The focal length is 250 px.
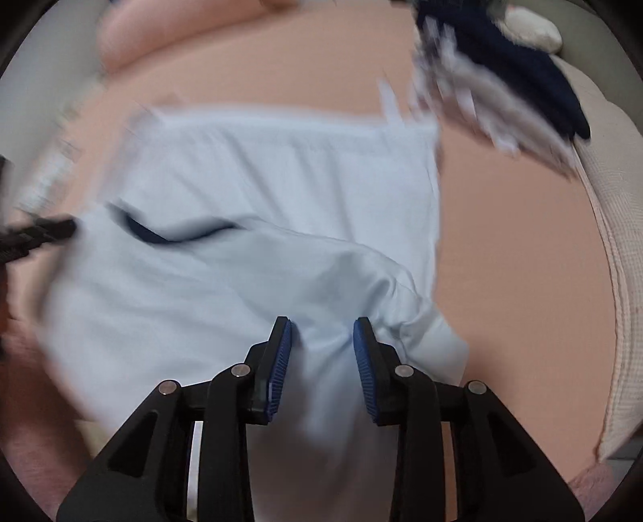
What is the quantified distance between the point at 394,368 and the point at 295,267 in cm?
7.0

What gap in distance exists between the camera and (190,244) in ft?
0.434

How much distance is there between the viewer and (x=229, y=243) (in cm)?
13.2

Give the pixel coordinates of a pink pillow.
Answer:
(160, 36)

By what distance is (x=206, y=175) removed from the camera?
0.153 meters

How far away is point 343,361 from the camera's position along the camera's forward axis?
111 mm

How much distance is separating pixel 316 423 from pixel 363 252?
0.290 feet

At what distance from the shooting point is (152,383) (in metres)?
0.109

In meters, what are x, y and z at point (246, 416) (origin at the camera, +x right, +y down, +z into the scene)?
(-0.022, 0.046, 0.061)

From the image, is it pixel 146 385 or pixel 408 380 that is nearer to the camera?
pixel 408 380

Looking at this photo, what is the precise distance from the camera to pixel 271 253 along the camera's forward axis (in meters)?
0.129

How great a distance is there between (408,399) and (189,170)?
0.626 feet

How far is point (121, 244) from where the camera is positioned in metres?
0.135

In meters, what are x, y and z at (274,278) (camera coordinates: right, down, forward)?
(-0.023, 0.008, 0.124)

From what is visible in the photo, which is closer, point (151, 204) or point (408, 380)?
point (408, 380)

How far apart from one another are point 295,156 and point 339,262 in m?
0.082

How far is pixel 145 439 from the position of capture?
43mm
